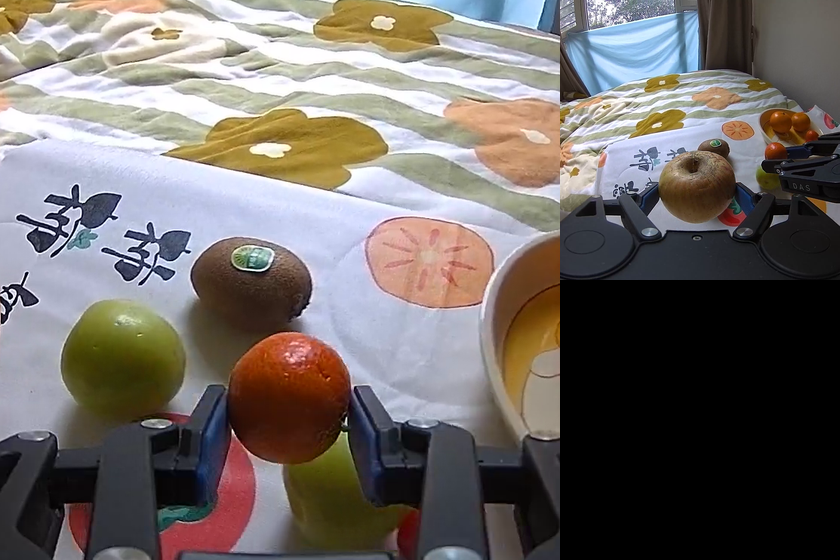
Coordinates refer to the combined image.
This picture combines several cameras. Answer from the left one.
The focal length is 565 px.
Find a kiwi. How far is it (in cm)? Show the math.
Location: (251, 285)
Endpoints: (198, 257), (303, 309)
Span in the image = √((303 - 198)² + (309 - 257)²) = 117 px
Physical span ≈ 6.0 cm
Depth = focal length · physical span / span in the image = 565 · 6.0 / 117 = 29.0 cm
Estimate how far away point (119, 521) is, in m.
0.07
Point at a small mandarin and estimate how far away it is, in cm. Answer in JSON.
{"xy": [289, 398], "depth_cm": 12.9}
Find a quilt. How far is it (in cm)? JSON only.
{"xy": [278, 58], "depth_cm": 99.4}
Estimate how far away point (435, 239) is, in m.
0.35
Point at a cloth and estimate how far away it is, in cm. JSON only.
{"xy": [323, 239], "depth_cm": 34.6}
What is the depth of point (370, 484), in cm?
9.9
